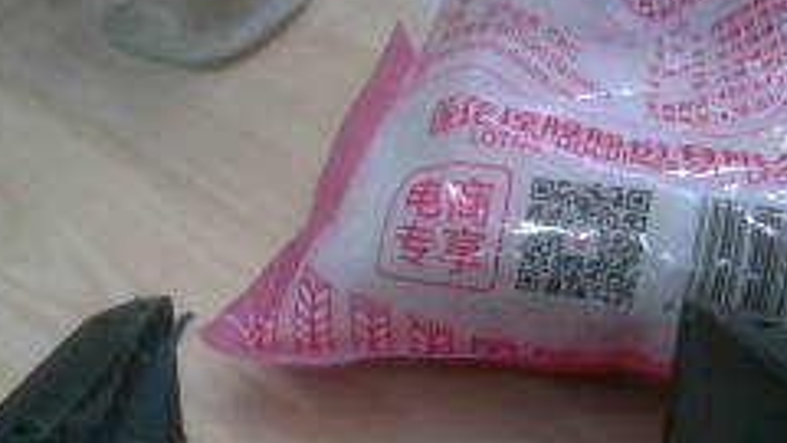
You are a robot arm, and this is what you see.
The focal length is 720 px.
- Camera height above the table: 14.4cm
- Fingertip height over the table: 5.1cm
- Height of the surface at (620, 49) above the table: 4.5cm
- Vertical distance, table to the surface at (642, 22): 4.4cm
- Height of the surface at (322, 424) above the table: 0.0cm
